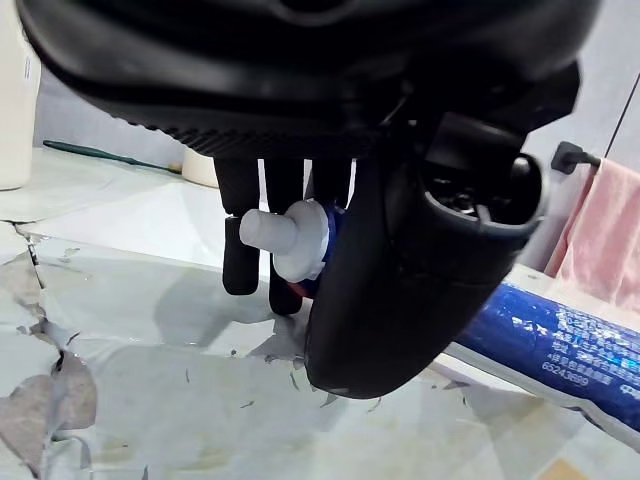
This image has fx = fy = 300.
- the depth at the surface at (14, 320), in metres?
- It's about 0.096 m away.
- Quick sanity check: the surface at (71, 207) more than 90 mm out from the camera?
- yes
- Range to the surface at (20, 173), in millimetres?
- I'd estimate 205 mm.
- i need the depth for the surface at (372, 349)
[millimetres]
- 69 mm, roughly.
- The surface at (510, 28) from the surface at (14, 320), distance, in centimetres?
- They're about 14.7 cm apart.
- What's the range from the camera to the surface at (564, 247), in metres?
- 0.674 m, roughly.
